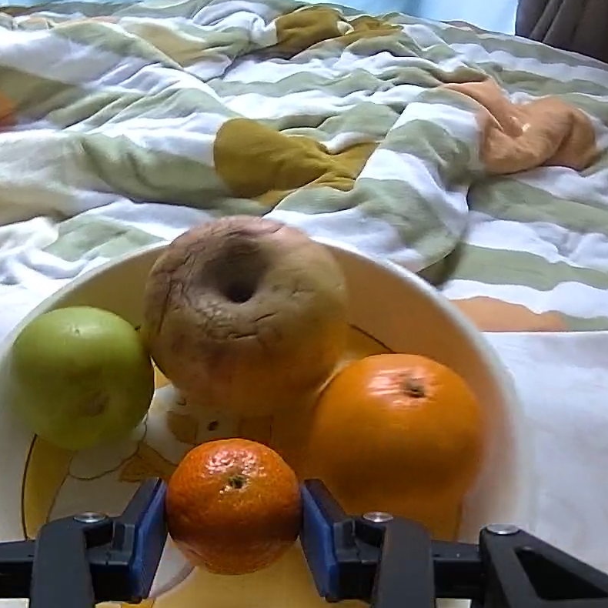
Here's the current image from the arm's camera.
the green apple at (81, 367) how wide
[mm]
49 millimetres
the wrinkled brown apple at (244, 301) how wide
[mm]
67 millimetres
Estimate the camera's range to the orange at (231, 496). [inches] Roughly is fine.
5 inches
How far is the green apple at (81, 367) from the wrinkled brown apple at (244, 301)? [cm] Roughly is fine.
6 centimetres
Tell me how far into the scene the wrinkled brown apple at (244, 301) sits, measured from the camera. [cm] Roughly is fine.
19 centimetres
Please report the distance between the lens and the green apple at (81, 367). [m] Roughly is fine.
0.18 metres
